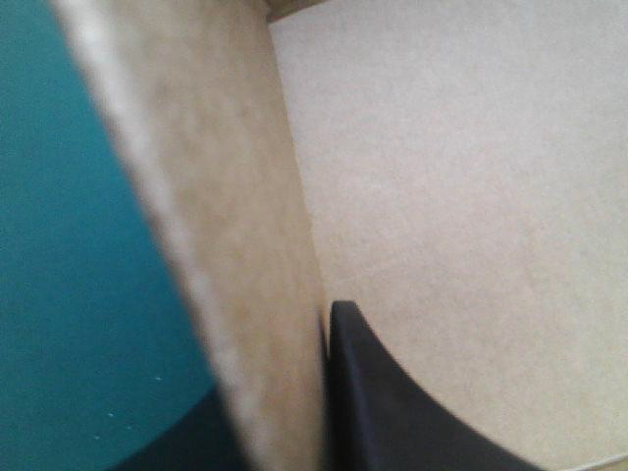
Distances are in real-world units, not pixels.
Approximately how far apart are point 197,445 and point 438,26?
17.7 cm

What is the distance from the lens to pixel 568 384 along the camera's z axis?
0.20m

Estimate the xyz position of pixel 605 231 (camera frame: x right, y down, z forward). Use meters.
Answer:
(0.116, 0.008, 0.193)

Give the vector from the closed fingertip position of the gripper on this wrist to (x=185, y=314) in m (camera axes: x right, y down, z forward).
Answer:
(-0.057, 0.015, 0.097)

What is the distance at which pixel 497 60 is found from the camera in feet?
0.63

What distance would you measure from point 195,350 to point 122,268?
0.163 ft

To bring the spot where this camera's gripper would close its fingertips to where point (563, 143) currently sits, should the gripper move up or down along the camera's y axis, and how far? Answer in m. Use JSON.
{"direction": "up", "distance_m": 0.058}

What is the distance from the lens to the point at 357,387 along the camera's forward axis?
0.261 ft

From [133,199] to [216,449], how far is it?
17.0 centimetres

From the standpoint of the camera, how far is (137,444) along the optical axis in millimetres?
225

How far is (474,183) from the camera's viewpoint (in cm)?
19.5

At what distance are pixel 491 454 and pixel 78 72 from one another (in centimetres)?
21.6

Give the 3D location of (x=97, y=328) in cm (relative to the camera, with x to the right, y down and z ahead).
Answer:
(-9.7, 5.4, 22.2)

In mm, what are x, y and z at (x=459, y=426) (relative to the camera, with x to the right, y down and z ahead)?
(21, 30, 68)

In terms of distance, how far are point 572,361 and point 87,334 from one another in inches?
8.22

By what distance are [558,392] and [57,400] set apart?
220mm

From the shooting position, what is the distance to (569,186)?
7.60 inches

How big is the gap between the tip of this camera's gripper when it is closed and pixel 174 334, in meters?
0.12

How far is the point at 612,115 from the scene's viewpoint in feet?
0.62

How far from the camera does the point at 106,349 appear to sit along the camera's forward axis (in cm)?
22.3

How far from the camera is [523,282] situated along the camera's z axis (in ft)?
0.65

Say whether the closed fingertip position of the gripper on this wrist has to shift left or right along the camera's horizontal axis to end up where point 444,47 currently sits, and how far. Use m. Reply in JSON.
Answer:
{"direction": "right", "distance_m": 0.051}
